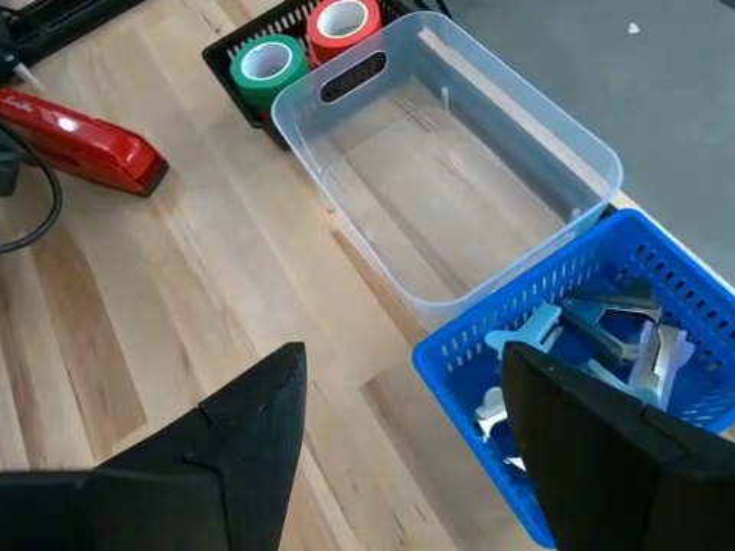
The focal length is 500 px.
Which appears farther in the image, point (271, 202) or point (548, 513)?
point (271, 202)

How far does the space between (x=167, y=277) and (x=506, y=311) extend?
26.0 centimetres

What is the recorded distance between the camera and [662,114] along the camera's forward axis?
137.5 centimetres

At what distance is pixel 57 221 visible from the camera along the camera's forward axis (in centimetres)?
43.7

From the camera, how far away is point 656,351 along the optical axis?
270 millimetres

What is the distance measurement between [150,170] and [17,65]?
0.843 feet

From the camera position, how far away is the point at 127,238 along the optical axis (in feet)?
1.357

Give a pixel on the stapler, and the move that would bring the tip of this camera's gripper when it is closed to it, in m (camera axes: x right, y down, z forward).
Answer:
[72,136], offset (-0.256, -0.134, 0.297)

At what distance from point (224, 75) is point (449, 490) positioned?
354 mm

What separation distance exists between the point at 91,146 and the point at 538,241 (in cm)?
36.1

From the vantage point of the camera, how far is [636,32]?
4.997 feet

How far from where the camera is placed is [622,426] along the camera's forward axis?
0.221 feet

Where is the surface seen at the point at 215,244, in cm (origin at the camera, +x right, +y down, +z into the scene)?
(-12.2, -2.5, 39.4)

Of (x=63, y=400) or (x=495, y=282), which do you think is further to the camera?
(x=63, y=400)

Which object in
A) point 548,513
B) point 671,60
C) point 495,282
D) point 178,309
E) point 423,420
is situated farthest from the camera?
point 671,60

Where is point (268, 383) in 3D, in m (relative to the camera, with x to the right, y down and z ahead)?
(-0.017, 0.018, 0.083)

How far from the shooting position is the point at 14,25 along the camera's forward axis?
0.544 meters

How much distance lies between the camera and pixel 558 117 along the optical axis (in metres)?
0.294
